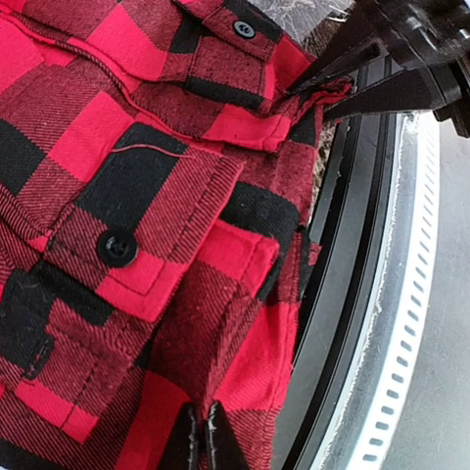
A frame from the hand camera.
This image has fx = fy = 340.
How much jaw opening does the black button near <117, 245> require, in centimetres? Number only. 1.1
Report the depth value at the black button near <117, 245>. In centimetres, please. Number only. 9.1
what is distance between the black button near <117, 245> and the cloth near <101, 161>
In centimetres, please. Number only. 3.0
